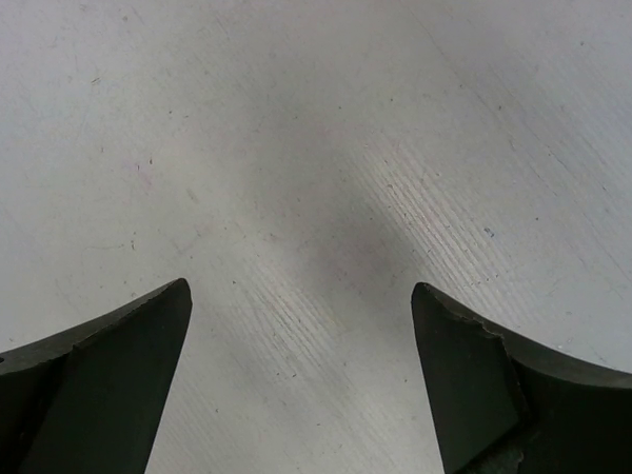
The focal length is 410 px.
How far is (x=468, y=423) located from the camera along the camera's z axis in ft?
0.318

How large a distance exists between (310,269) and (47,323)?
0.630 feet

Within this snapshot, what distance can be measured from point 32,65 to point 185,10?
116mm

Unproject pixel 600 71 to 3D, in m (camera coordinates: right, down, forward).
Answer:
(0.158, -0.092, 0.227)

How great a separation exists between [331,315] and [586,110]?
7.36 inches

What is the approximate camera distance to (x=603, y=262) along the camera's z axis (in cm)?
22.9

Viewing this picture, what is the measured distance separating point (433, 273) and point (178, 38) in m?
0.218

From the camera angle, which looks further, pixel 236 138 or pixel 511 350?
pixel 236 138

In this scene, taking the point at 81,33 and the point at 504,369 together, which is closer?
the point at 504,369

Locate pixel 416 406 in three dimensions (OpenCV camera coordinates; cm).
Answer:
(6.1, 10.3, 24.8)

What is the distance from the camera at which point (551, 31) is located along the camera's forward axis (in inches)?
9.09

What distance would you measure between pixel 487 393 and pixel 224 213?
20.7 centimetres

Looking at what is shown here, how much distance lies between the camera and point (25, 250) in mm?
288

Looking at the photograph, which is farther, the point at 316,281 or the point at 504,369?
the point at 316,281

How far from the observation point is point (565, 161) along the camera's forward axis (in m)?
0.231

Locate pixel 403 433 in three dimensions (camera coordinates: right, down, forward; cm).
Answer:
(5.4, 12.1, 25.0)

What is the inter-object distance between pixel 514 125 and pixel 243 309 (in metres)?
0.196

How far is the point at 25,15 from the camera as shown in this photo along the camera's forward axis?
283mm

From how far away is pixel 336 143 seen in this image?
0.826 feet

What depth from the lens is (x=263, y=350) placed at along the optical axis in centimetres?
26.2

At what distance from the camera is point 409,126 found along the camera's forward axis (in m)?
0.245
